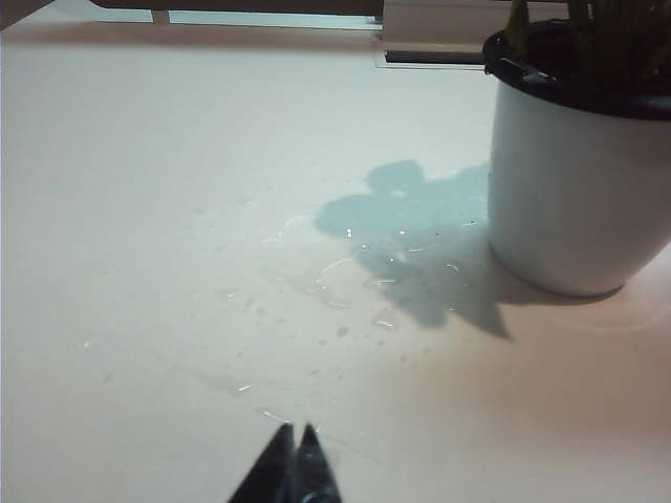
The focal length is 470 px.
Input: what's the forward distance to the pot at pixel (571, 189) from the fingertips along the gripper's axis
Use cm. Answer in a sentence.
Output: To be level with the pot at pixel (571, 189), the gripper must still advance 15.7 centimeters.
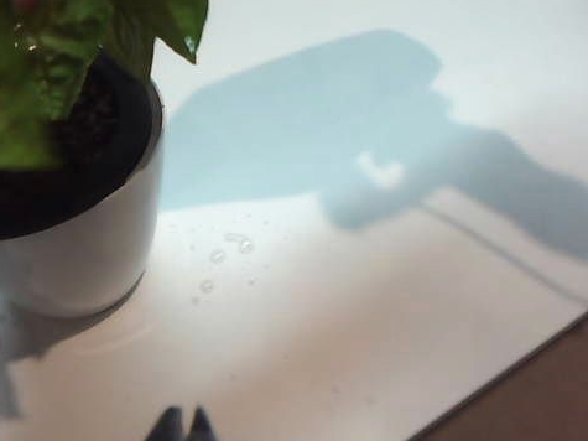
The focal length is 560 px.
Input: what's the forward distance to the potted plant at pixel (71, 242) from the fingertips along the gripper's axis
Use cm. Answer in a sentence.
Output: To be level with the potted plant at pixel (71, 242), the gripper must still advance 15.0 centimeters.
